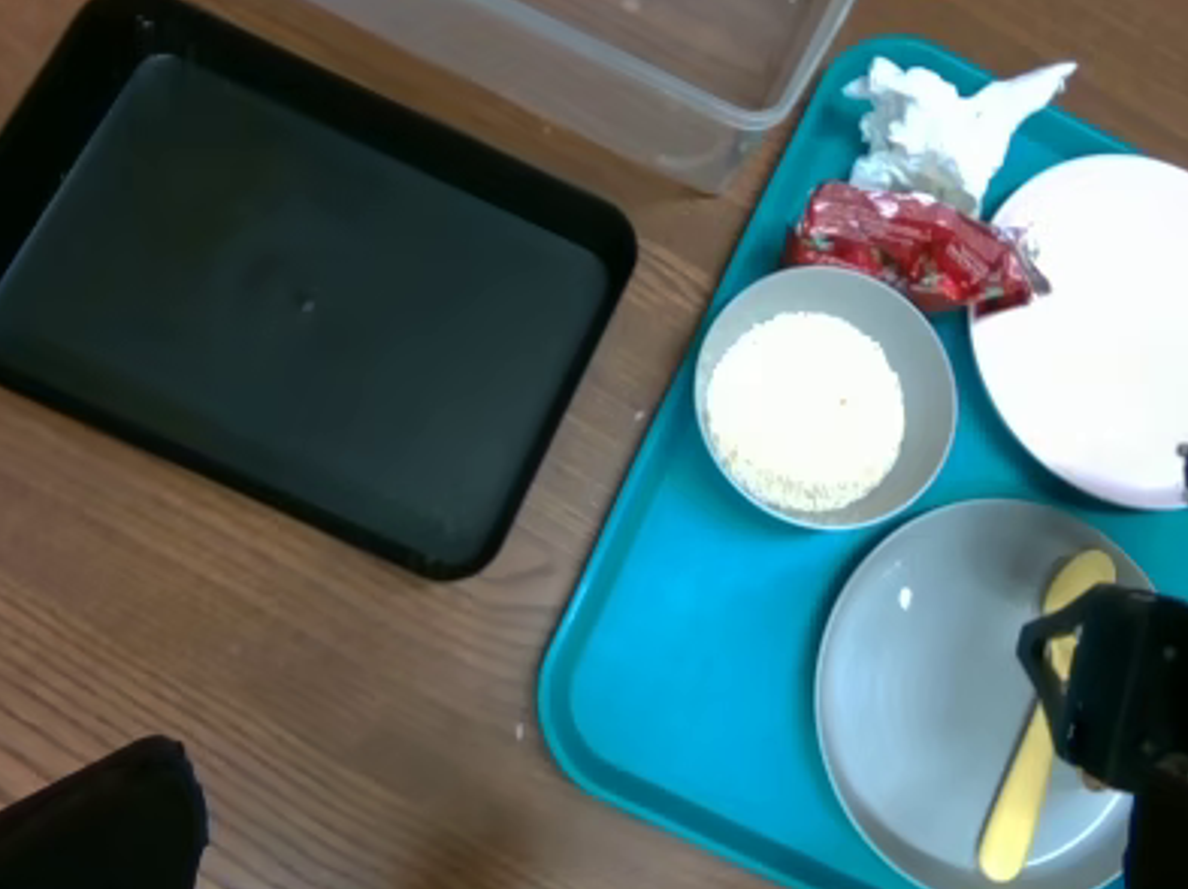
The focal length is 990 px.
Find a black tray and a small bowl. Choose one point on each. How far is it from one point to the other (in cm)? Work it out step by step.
Black tray: pixel (237, 261), depth ≈ 45.7 cm
Small bowl: pixel (829, 291), depth ≈ 45.9 cm
Offset across the image ≈ 27.7 cm
Depth offset = 45.9 - 45.7 = 0.2 cm
Distance = √(offset across the image² + depth offset²) = √(27.7² + 0.2²) = 27.7 cm
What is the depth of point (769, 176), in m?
0.506
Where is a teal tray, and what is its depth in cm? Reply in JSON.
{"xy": [675, 684], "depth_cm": 45.1}
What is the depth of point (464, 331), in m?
0.466
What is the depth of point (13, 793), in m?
0.408
